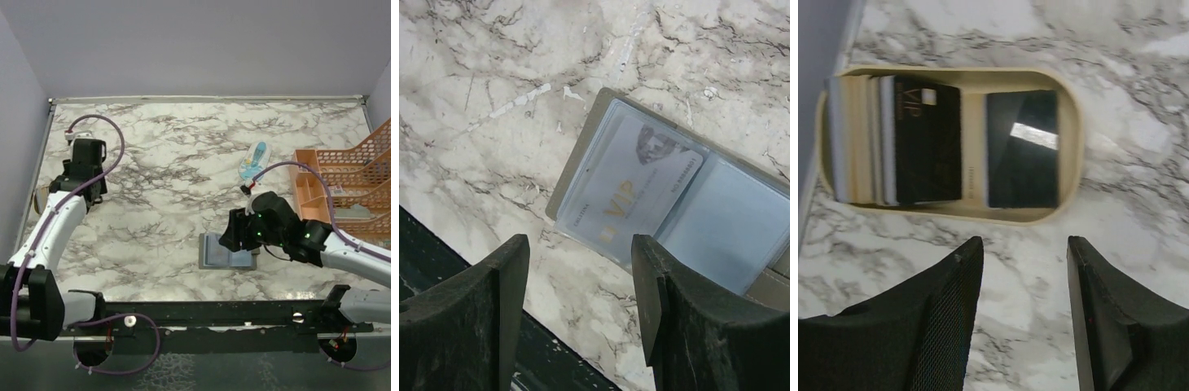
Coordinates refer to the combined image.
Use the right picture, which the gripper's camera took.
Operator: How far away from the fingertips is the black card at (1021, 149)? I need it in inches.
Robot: It measures 4.9 in.
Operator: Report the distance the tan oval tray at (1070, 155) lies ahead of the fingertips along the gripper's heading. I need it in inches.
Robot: 4.2 in.
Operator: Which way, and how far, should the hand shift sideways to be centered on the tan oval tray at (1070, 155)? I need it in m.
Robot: Roughly 0.028 m right for the tan oval tray at (1070, 155).
